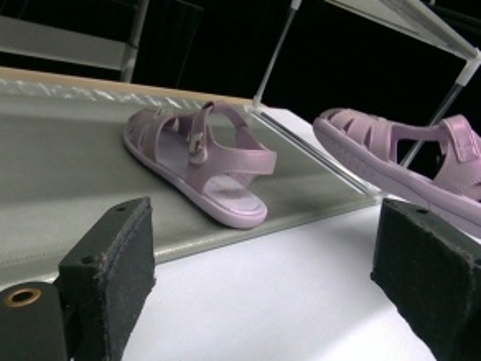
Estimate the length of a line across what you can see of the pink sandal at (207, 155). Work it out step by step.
True size ~ 8.3 cm
Opposite edges: (180, 190), (239, 114)
Size in pixels = sqrt((239 - 180)**2 + (190 - 114)**2) = 96 px
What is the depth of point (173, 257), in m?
0.238
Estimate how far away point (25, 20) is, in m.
1.573
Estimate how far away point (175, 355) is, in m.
0.182
